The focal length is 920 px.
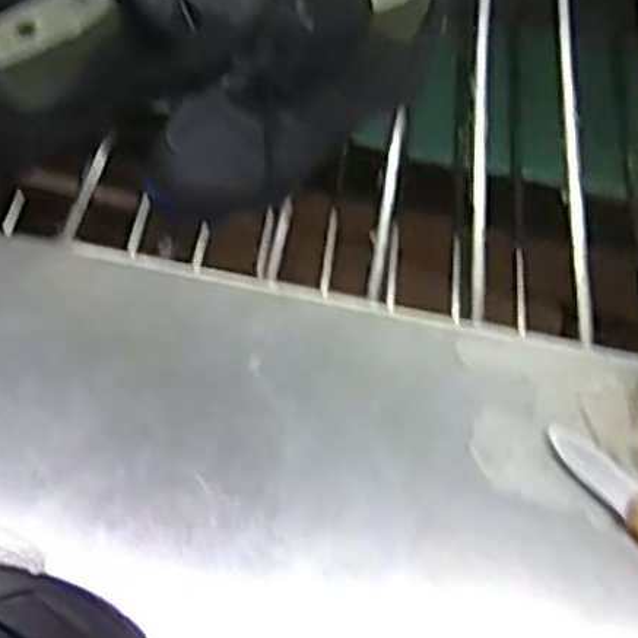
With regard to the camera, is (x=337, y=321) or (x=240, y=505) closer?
(x=240, y=505)

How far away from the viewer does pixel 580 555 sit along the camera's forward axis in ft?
1.677

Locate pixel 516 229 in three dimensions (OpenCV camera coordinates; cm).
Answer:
(22.8, -10.8, 109.9)

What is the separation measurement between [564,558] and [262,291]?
0.730 feet

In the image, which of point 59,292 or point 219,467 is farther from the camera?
point 59,292

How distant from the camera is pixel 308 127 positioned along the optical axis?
604mm

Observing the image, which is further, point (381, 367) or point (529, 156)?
point (529, 156)

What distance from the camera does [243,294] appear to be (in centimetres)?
57.0

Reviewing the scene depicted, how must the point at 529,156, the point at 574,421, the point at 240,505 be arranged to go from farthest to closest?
the point at 529,156 > the point at 574,421 > the point at 240,505

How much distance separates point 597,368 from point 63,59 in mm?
377

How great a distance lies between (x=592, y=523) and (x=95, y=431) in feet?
0.879

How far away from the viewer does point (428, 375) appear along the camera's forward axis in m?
0.554

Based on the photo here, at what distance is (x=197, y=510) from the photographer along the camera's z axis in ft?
1.621

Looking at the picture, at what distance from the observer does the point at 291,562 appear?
49.4 centimetres

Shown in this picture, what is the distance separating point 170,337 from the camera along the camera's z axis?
0.545m

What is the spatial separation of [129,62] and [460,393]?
30.5cm

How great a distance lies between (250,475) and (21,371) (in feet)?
0.467

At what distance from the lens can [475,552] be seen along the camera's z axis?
0.507 metres

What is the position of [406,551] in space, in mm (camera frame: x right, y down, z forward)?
(43, 117, 505)

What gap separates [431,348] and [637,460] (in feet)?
0.411

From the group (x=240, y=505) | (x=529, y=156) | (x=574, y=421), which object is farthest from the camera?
(x=529, y=156)

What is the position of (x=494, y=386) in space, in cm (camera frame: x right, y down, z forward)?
(9.9, 3.6, 55.4)

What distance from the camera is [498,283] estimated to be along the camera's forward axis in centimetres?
108.3
